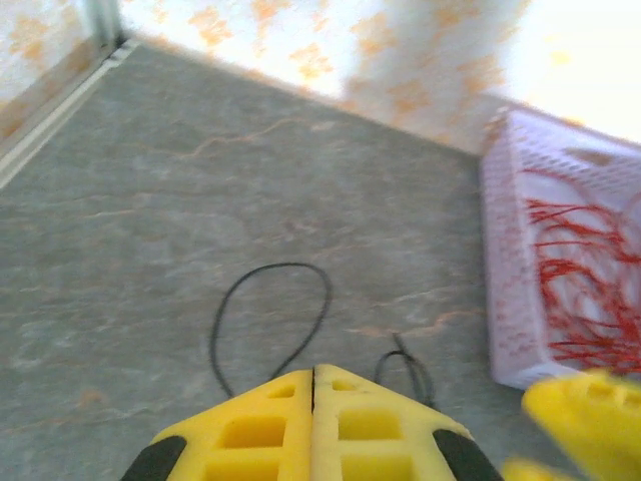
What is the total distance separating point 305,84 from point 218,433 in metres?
0.56

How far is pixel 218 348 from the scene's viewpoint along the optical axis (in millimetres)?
338

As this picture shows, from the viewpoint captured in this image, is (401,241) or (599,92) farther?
(599,92)

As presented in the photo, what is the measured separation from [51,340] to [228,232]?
0.18 metres

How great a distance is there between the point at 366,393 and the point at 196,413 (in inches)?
10.78

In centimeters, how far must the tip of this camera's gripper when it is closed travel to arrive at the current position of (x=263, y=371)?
25.8

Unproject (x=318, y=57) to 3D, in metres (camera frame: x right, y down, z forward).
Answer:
(0.004, -0.246, 0.525)

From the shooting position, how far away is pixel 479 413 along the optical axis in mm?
355

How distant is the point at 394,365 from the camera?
0.36 m

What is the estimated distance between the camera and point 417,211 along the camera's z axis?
0.47m

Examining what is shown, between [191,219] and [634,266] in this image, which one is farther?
[634,266]

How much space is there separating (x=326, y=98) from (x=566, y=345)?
1.390 ft

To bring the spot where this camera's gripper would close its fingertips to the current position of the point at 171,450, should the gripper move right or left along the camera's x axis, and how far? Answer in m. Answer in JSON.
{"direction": "left", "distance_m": 0.023}

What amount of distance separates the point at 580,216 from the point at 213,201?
0.47 m

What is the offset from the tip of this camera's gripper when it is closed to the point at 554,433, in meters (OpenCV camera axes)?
(0.113, 0.057, 0.093)

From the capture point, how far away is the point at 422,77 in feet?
1.68

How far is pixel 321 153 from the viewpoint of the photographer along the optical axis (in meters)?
0.49

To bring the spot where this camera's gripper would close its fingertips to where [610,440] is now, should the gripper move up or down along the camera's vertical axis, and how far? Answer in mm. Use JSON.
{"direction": "down", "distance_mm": 53}

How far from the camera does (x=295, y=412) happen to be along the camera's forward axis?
7.0cm

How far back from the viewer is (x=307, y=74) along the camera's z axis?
1.796ft

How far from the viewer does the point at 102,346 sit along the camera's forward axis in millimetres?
319

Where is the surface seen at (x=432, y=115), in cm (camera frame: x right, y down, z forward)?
(16.3, -17.6, 55.1)

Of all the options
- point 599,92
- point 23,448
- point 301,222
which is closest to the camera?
point 23,448

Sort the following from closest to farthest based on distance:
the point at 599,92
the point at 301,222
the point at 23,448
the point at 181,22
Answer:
the point at 23,448, the point at 301,222, the point at 599,92, the point at 181,22

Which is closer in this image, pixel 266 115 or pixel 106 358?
pixel 106 358

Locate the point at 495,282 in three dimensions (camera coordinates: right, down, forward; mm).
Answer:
(191, 43, 417)

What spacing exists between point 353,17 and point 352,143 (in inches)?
5.91
